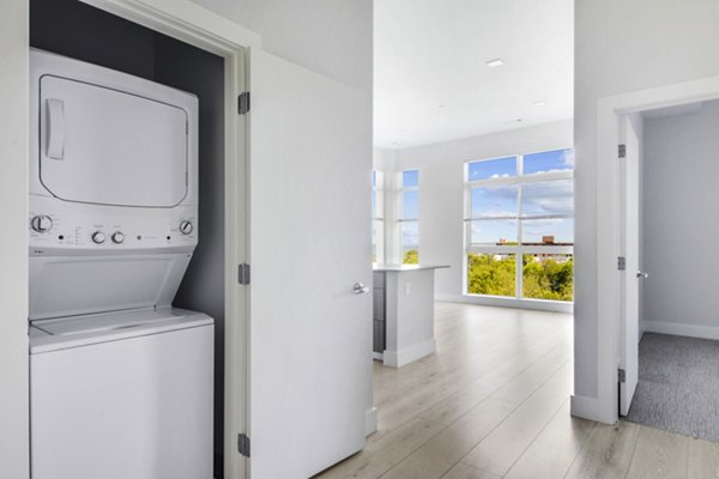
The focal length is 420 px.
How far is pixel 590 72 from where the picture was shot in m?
2.82

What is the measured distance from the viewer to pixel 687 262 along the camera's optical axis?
5.37 metres

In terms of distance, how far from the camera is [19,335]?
50.7 inches

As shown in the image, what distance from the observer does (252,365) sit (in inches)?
73.0

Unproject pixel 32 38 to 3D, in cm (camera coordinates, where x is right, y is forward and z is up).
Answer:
(-158, 205, 97)

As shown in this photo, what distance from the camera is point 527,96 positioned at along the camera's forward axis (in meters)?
5.74

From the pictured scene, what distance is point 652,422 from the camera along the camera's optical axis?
2752mm

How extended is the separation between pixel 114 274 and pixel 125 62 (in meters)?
1.30

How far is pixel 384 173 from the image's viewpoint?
31.0 ft

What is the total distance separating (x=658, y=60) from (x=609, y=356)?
73.3 inches

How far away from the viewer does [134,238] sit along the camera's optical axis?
6.01 feet

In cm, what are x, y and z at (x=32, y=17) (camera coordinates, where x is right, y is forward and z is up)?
(-157, 204, 107)

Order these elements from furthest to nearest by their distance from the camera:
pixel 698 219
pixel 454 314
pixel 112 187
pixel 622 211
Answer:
pixel 454 314
pixel 698 219
pixel 622 211
pixel 112 187

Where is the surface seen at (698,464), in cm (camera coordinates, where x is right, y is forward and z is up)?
(180, 225, -120)

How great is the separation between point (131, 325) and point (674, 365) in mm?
4633

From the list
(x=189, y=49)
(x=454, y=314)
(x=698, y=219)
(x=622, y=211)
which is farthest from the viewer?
(x=454, y=314)

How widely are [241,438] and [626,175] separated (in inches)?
111

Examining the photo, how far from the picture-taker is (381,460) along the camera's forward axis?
2289 mm

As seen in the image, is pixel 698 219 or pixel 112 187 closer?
pixel 112 187

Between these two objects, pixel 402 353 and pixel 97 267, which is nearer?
pixel 97 267

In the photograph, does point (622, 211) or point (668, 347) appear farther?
point (668, 347)

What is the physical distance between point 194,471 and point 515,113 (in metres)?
6.36

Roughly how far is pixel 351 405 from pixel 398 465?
387 millimetres
